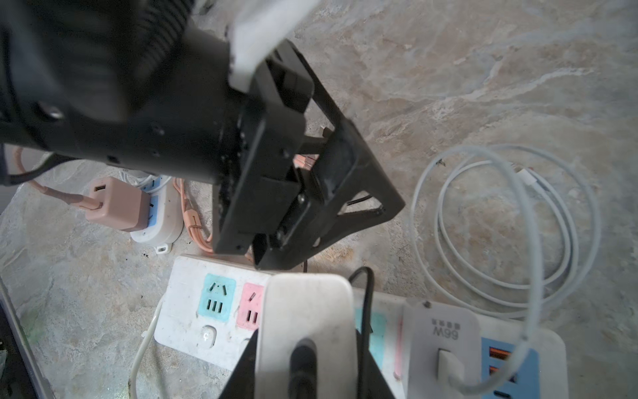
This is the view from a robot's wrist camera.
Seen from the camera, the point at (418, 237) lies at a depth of 19.2 cm.
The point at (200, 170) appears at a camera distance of 8.9 cm.
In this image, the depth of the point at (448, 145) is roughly 20.4 cm.
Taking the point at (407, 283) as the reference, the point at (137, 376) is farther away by 3.3 cm.
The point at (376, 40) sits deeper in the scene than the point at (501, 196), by 7.5 cm.
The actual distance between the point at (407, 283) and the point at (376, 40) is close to 25.1 cm.
